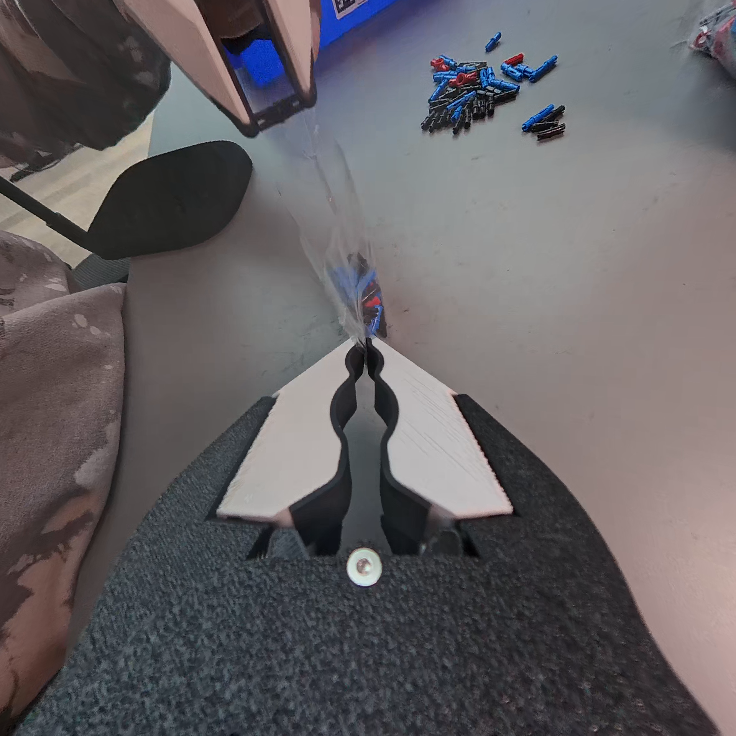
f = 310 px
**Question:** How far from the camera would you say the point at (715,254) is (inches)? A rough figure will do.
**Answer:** 6 in.

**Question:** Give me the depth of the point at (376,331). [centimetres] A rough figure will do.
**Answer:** That's 19 cm.

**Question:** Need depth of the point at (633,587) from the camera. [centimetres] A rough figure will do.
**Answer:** Approximately 12 cm.

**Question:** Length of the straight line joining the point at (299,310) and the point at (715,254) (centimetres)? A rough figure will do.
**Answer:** It comes to 23 cm.

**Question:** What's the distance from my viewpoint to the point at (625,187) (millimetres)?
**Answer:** Its depth is about 182 mm.

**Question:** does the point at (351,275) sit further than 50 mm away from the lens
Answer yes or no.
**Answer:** yes

